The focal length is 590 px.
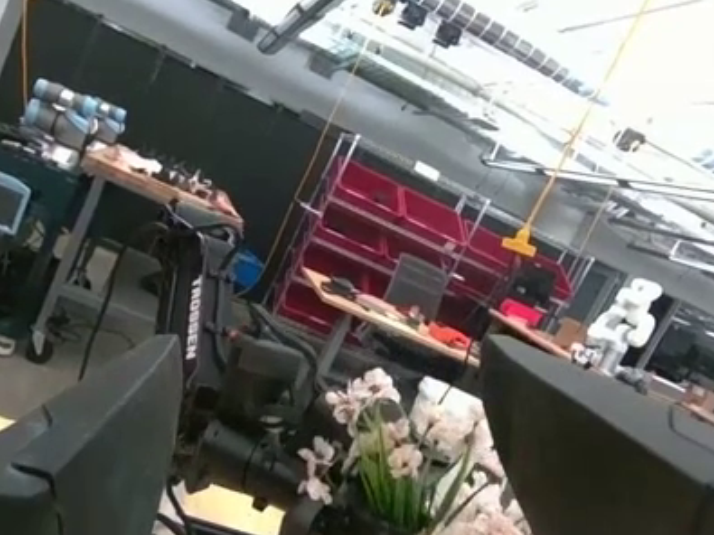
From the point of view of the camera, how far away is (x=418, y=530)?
1.413 feet

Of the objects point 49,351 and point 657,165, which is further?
point 657,165

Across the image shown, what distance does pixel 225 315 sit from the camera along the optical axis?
60.3 cm

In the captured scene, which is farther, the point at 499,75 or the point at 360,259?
the point at 499,75

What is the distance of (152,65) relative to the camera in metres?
4.437

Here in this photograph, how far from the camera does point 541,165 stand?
5.203 metres

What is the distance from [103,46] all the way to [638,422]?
5030mm

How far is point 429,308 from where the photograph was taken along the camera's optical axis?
12.542ft

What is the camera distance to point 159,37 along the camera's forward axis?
15.046 ft

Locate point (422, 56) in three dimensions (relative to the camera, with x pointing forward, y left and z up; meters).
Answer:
(4.892, -0.516, 1.739)

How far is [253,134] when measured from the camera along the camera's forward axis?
466.3 cm

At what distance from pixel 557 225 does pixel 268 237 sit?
250.5cm

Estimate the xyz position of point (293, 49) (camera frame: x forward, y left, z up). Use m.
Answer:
(4.805, 0.539, 1.820)

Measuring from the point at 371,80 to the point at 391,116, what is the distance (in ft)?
1.138

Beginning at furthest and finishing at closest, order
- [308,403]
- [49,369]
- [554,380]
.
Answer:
[49,369], [308,403], [554,380]

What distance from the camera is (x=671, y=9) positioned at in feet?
12.329

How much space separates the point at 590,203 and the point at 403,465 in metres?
5.333

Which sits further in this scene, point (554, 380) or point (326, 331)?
point (326, 331)

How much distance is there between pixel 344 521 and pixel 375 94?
481.3 centimetres

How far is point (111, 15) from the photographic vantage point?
14.736 ft

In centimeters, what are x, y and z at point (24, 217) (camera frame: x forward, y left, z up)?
(233.9, 143.8, 21.4)

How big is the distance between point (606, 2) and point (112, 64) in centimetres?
351.0

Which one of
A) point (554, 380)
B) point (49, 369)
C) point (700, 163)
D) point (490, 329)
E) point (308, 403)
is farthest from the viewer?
point (700, 163)
